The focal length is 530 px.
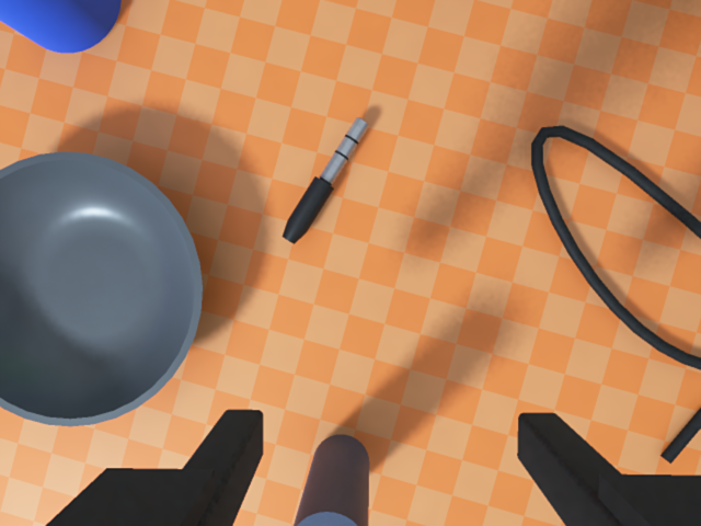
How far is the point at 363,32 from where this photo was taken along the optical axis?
0.22 m

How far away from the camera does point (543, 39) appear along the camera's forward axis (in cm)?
21.7

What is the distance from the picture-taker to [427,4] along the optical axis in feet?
0.72

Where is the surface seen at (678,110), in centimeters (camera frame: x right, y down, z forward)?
(13.4, -6.2, 21.5)

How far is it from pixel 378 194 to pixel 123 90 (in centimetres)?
11.7

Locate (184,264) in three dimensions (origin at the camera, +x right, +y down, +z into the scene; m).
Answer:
(-0.066, 0.001, 0.210)

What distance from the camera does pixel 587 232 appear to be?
0.22 metres

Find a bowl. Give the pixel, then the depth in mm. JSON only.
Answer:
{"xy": [90, 289], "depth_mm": 223}

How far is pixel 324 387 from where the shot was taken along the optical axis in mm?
223

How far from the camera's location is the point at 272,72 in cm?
22.2

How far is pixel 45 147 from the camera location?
0.23 meters

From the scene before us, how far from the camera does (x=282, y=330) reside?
0.22 metres

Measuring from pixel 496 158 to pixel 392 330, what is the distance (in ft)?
0.27

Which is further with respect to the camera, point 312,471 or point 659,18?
point 659,18

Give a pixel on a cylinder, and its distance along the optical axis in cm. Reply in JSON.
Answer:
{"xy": [336, 484], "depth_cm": 17.5}

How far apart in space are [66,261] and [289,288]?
0.10m

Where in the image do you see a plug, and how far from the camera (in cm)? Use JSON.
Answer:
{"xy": [323, 184], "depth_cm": 21.2}

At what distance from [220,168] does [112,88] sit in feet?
0.19

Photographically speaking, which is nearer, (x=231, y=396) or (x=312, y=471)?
(x=312, y=471)
